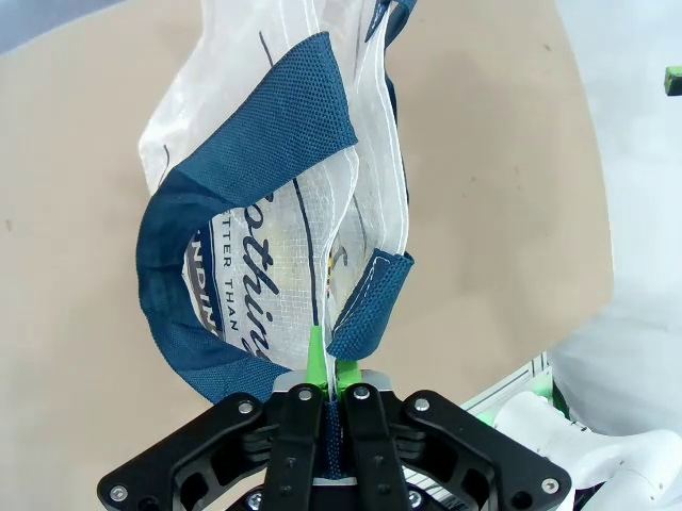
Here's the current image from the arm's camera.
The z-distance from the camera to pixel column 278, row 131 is 128 millimeters.
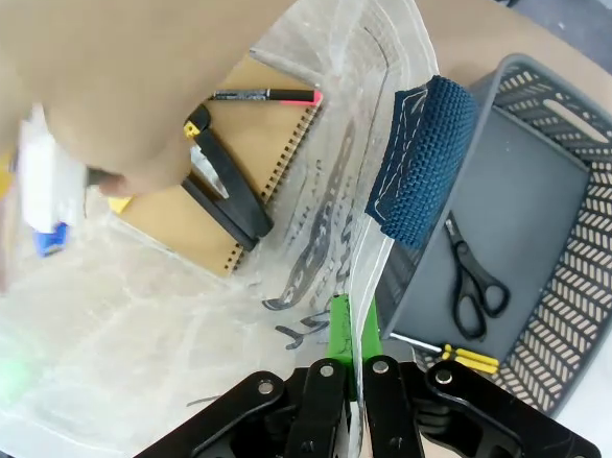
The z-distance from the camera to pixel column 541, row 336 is 310 millimeters.
